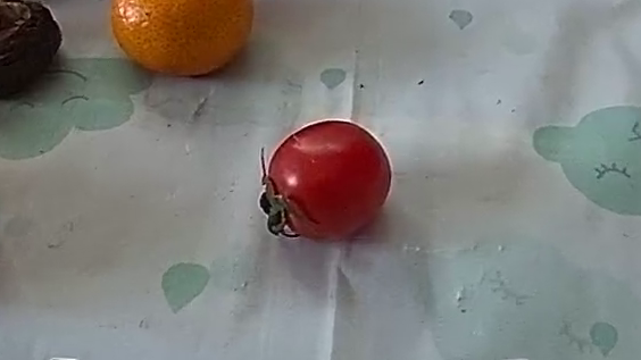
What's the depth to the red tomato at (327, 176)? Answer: 15.6cm
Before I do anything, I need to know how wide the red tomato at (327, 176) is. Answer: 2.9cm
